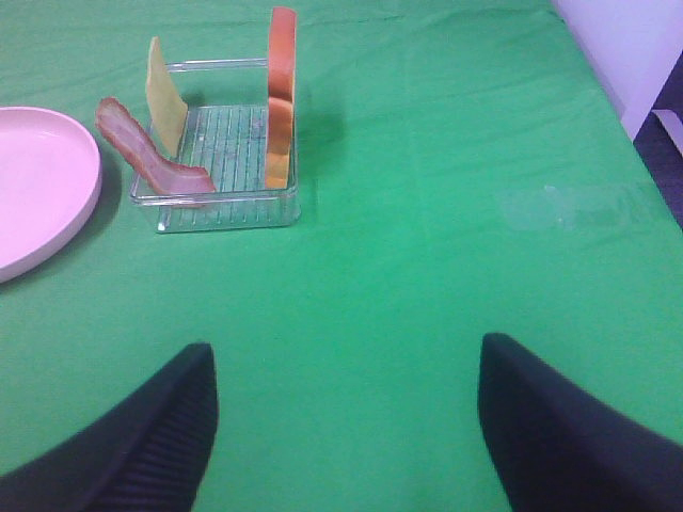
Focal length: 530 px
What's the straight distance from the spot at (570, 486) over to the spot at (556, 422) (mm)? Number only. 9
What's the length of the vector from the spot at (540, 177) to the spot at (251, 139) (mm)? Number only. 279
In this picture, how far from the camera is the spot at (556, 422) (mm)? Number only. 85
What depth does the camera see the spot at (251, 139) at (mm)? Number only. 531
